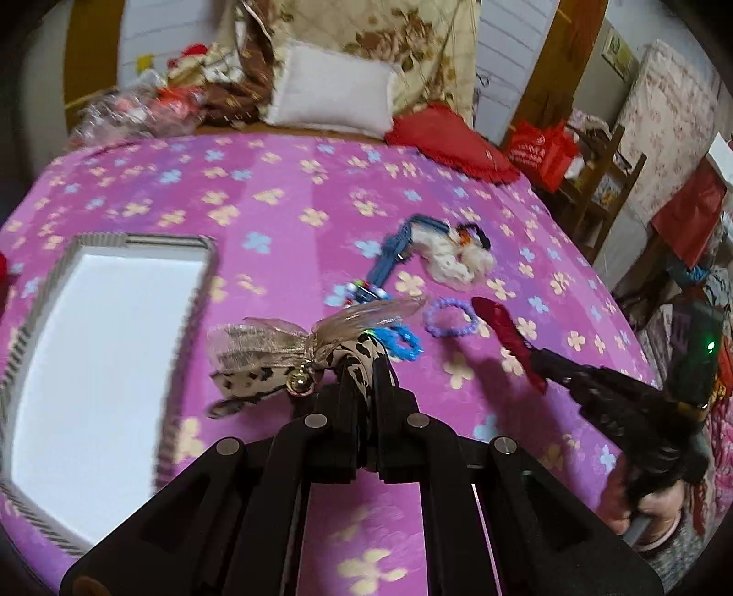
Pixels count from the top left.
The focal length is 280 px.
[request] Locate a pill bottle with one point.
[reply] Pill bottle not visible.
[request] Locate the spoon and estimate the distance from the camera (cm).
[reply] Not in view.
[request] Need depth of the bed at column 284, row 193 from the camera. In cm, please. Just the number.
[reply] 40.6
[request] Tell me how far into the scene the surface at column 219, row 233 sits, measured from the camera. In cm, please. Just the number.
[reply] 32.0
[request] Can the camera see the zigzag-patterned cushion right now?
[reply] No.
[request] Give a pixel on the leopard-print bow, and its distance along the optical axis in cm.
[reply] column 275, row 355, 12.1 cm
